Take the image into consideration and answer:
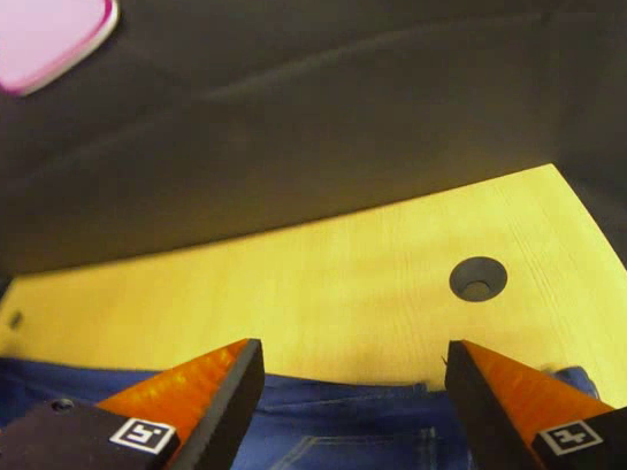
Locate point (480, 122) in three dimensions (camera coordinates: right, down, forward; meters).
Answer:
(0.158, -0.119, 0.308)

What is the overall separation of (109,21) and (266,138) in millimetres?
185

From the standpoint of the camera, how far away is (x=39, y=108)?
26.0 centimetres

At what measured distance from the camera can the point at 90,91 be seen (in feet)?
0.840

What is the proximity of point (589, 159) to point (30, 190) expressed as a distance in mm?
703

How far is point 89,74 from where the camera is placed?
0.787ft

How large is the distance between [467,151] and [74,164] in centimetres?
42.4

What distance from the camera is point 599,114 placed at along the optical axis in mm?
286

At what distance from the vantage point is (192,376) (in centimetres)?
11.5

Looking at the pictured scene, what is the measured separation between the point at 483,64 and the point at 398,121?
0.317 feet

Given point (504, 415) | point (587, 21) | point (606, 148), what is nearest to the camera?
point (504, 415)

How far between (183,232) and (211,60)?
0.287m

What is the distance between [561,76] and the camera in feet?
0.821

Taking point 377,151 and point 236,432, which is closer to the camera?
point 236,432

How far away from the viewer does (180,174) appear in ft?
1.193

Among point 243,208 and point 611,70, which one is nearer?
point 611,70

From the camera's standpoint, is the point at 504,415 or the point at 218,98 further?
the point at 218,98

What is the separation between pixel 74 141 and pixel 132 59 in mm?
131

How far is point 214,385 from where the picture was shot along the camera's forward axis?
11.1cm

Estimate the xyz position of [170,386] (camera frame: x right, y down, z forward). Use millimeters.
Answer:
(-48, 58, 107)

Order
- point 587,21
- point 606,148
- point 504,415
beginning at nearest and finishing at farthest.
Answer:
1. point 504,415
2. point 587,21
3. point 606,148

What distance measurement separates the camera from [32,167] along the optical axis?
1.085 feet

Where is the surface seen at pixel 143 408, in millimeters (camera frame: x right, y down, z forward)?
(-51, 60, 90)
